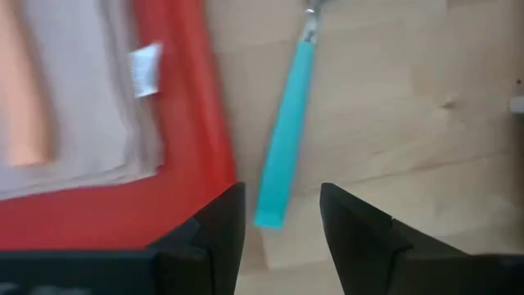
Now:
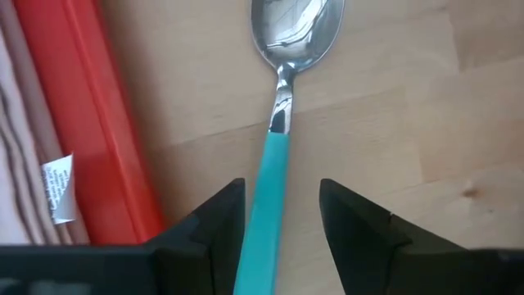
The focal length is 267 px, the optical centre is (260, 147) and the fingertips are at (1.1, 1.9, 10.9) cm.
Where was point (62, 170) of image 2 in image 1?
[146, 55]
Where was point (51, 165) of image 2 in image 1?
[136, 52]
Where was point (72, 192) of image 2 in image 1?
[151, 73]
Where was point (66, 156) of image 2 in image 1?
[149, 44]
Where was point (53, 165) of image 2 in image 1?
[137, 53]
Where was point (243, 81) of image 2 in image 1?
[281, 6]
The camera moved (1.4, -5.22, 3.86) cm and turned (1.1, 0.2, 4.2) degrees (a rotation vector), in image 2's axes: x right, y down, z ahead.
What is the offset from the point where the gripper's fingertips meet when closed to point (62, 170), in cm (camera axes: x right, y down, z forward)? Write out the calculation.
In image 1: (146, 55)
Lens distortion: small
Without the rotation = (146, 55) rotated by (-1.1, -0.2, -4.2) degrees = (139, 69)
Shift in y = 69 - 170 = -101 px
Pixels from centre = 69 - 147 = -78 px
Depth = (focal length × move down - pixels from centre × move ahead) / shift = (267 × (-5.22) - (-78) × 3.86) / (-101) = (-1393.74 - (-301.08)) / (-101) = -1092.66 / (-101) = 10.8 cm
Right of the camera = (x - centre x) × depth / focal length = (62 - 260) × 10.8 / 267 = -8.0 cm
Down from the camera = (y - centre y) × depth / focal length = (170 - 147) × 10.8 / 267 = 0.9 cm
Offset = (right, down, depth) - fingertips = (-8.0, 0.9, 10.8) - (1.1, 1.9, 10.9) = (-9.1, -1.0, -0.1) cm
Between the fingers? no
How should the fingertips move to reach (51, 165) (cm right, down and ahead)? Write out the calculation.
In image 1: (136, 52)
Lens distortion: small
Without the rotation = (136, 52) rotated by (-1.1, -0.2, -4.2) degrees = (129, 67)
Shift in y = 67 - 165 = -98 px
Pixels from centre = 67 - 147 = -80 px
Depth = (focal length × move down - pixels from centre × move ahead) / shift = (267 × (-5.22) - (-80) × 3.86) / (-98) = (-1393.74 - (-308.8)) / (-98) = -1084.94 / (-98) = 11.1 cm
Right of the camera = (x - centre x) × depth / focal length = (51 - 260) × 11.1 / 267 = -8.7 cm
Down from the camera = (y - centre y) × depth / focal length = (165 - 147) × 11.1 / 267 = 0.7 cm
Offset = (right, down, depth) - fingertips = (-8.7, 0.7, 11.1) - (1.1, 1.9, 10.9) = (-9.8, -1.2, 0.2) cm
Between the fingers? no
